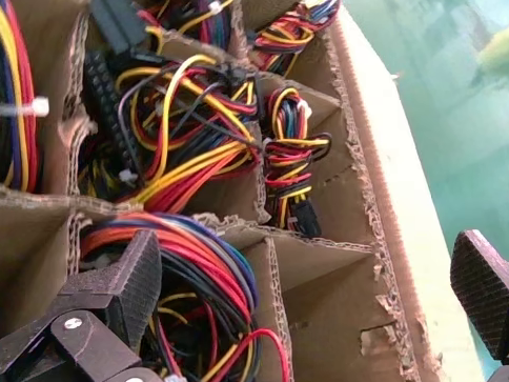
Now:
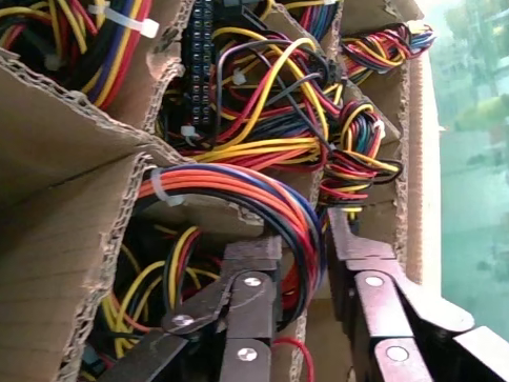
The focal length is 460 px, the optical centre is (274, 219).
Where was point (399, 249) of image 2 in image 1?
[369, 209]
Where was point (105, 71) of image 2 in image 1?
[17, 157]
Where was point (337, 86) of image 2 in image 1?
[247, 85]
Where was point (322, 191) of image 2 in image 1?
[267, 184]
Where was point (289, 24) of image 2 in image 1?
[186, 46]
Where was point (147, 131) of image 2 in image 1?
[72, 194]
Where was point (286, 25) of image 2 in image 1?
[184, 48]
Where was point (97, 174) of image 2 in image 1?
[47, 244]
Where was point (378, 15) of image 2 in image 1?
out of view
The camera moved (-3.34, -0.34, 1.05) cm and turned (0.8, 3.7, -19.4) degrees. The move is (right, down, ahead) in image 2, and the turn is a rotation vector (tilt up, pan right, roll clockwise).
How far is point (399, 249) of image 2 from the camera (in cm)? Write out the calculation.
Same point in image 1: (369, 209)
Lens distortion: small
With the camera's turn undone = (369, 209) rotated by (-0.8, -3.7, 19.4) degrees = (336, 242)
Disparity in x = 336 - 399 = -63 px
Pixels from centre = 336 - 274 = 62 px
Depth = (focal length * move right - pixels from centre * move ahead) / disparity = (460 * (-3.34) - 62 * 1.05) / (-63) = (-1536.4 - 65.1) / (-63) = -1601.5 / (-63) = 25.4 cm
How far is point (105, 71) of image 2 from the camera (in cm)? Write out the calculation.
Same point in image 1: (17, 157)
Lens distortion: small
With the camera's turn undone = (17, 157) rotated by (-0.8, -3.7, 19.4) degrees = (14, 72)
Disparity in x = 14 - 105 = -91 px
Pixels from centre = 14 - 274 = -260 px
Depth = (focal length * move right - pixels from centre * move ahead) / disparity = (460 * (-3.34) - (-260) * 1.05) / (-91) = (-1536.4 - (-273)) / (-91) = -1263.4 / (-91) = 13.9 cm
